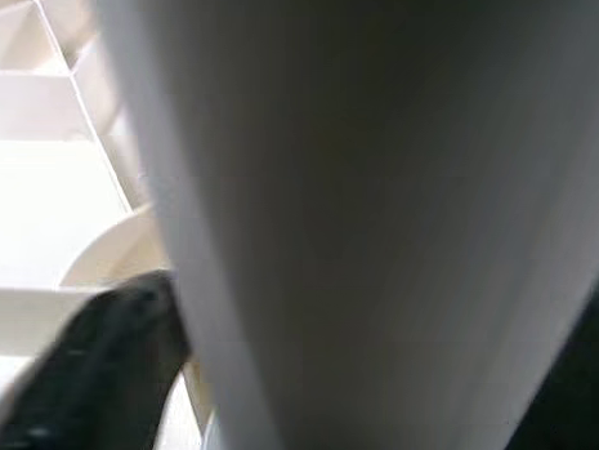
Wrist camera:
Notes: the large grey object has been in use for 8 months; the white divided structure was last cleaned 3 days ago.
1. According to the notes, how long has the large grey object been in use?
The large grey object has been in use for 8 months.
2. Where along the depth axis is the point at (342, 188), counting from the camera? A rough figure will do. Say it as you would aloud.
Five centimetres.
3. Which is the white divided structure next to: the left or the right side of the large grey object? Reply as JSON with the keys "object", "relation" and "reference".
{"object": "white divided structure", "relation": "to the left of", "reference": "large grey object"}
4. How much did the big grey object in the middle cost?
Can't tell from the photo.
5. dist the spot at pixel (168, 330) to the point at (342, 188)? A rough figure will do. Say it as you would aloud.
Four centimetres.
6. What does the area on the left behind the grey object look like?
A bright white surface with raised dividers.
